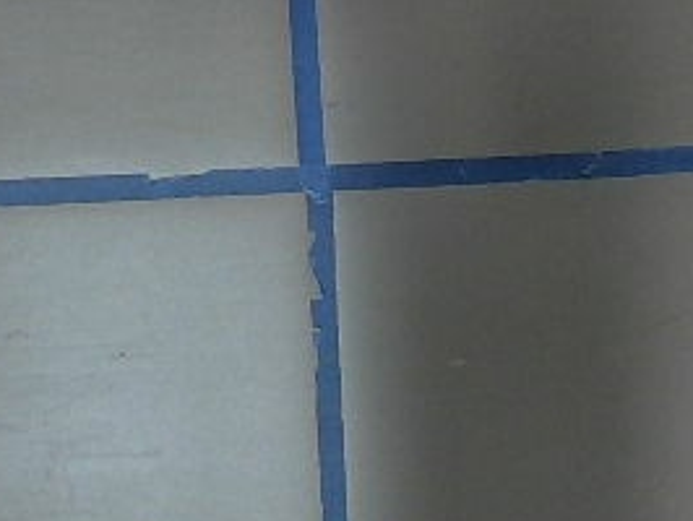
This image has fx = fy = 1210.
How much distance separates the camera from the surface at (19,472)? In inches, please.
18.8 in.
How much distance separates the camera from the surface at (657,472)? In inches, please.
18.7 in.
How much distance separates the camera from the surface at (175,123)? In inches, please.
17.8 in.
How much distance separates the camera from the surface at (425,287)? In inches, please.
18.2 in.
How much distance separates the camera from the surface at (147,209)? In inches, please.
18.0 in.
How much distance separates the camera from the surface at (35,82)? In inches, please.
17.7 in.
